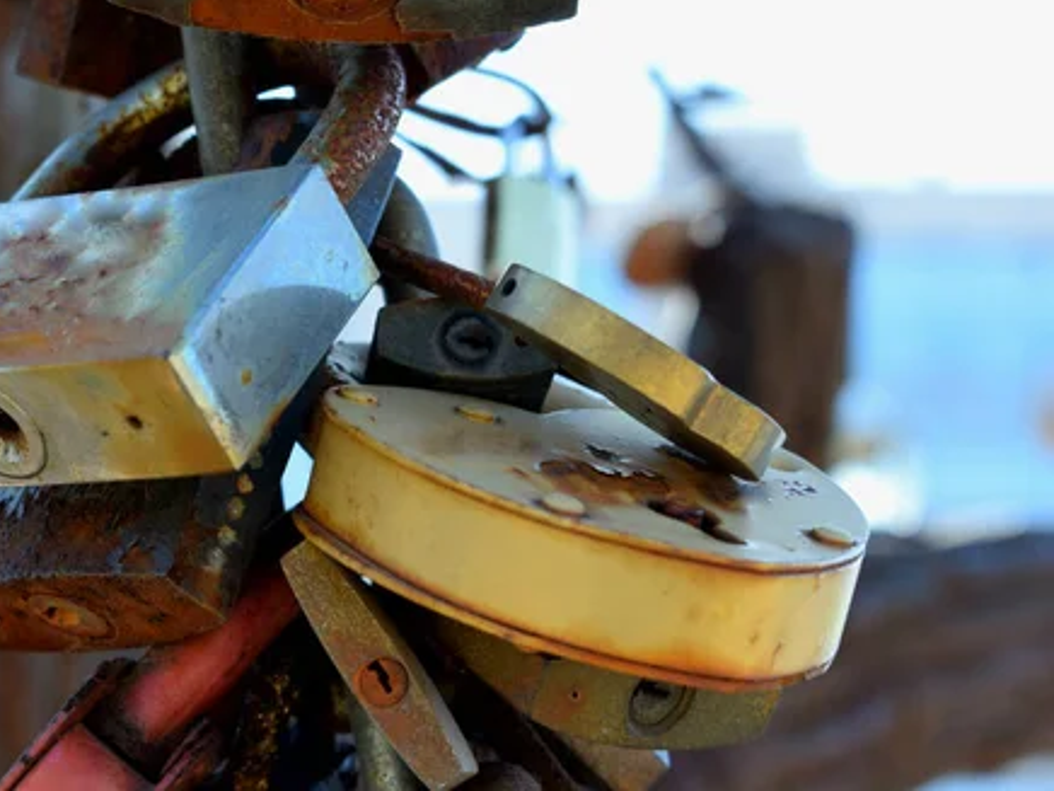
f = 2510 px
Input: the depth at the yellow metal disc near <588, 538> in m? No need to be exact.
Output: 0.24 meters
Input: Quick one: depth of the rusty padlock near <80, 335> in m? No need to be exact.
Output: 0.24 meters
